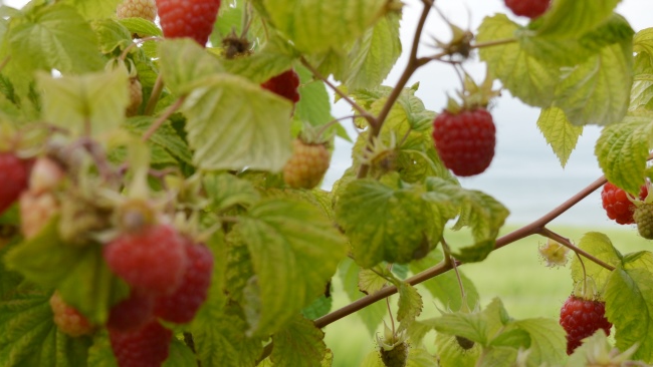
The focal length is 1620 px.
30 millimetres of clearance, enough for the raspberry at (x=150, y=259)? Return a boolean. Answer: true
Distance of the raspberry at (x=150, y=259) from the lens? Answer: 355 millimetres
